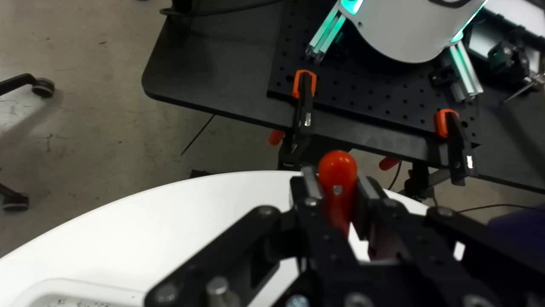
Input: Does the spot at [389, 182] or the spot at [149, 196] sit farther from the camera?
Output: The spot at [389, 182].
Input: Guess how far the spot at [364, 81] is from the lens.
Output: ~43.6cm.
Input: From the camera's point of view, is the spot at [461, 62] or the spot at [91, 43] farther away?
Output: The spot at [91, 43].
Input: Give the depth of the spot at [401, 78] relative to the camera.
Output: ~45.0cm.
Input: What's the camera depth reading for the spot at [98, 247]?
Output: ~31.2cm.
